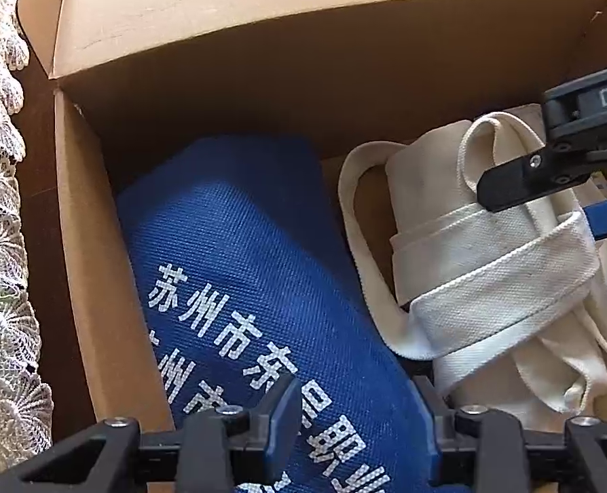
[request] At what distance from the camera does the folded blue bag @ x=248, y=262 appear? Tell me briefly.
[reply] That's 0.184 meters.
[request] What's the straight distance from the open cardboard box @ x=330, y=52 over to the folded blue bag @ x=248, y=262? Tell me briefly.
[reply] Roughly 0.113 meters.
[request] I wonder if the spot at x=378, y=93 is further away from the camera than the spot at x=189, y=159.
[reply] yes
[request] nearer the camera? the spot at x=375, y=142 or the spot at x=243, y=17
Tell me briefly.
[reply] The spot at x=243, y=17 is closest.
